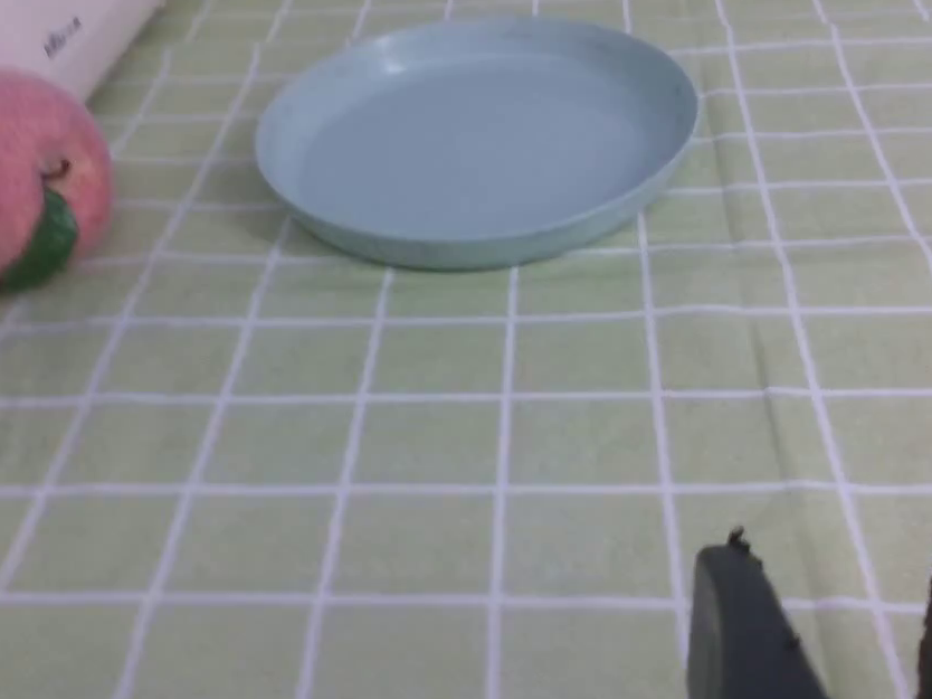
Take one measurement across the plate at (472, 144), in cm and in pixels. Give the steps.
Physical size ≈ 18.2 cm
Edge pixels: (257, 159), (694, 129)
Size in pixels = √((694 - 257)² + (159 - 129)²) = 438 px
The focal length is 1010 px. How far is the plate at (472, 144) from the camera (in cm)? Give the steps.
Distance from the camera = focal length · physical size / size in pixels = 1010 · 18.2 / 438 = 42.0 cm
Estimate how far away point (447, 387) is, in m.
0.334
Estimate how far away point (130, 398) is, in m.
0.350
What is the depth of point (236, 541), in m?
0.297
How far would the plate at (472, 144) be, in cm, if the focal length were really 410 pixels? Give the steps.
Distance from the camera = focal length · physical size / size in pixels = 410 · 18.2 / 438 = 17.0 cm
